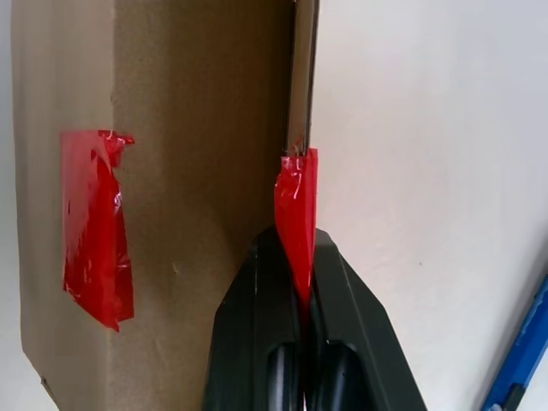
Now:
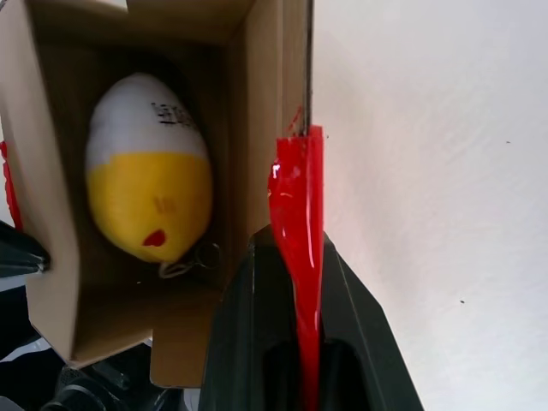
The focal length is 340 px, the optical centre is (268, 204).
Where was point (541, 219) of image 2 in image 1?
[426, 321]
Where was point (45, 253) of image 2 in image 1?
moved
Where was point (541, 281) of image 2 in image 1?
[417, 371]
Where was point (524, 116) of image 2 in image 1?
[430, 234]
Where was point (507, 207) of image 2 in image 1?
[404, 307]
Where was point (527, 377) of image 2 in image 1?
out of view
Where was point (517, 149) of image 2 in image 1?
[420, 260]
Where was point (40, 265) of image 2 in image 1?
moved
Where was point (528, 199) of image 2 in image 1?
[420, 303]
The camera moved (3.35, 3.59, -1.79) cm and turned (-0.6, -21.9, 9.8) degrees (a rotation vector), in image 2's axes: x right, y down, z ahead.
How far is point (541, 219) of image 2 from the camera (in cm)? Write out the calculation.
In image 1: (426, 321)
Lens distortion: small
With the camera's turn undone = (426, 321) rotated by (0.6, 21.9, -9.8) degrees = (656, 304)
Parallax in x = 656 − 541 = 115 px
Pixels from centre = 656 − 268 = 388 px
Depth = (focal length × move right − pixels from centre × move ahead) ÷ parallax = (340 × 3.35 − 388 × (-1.79)) ÷ 115 = (1139 − (-694.52)) ÷ 115 = 1833.52 ÷ 115 = 15.9 cm
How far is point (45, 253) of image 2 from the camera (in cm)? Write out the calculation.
In image 1: it moved, so can't triangulate
Depth by eye ≈ 12.8 cm
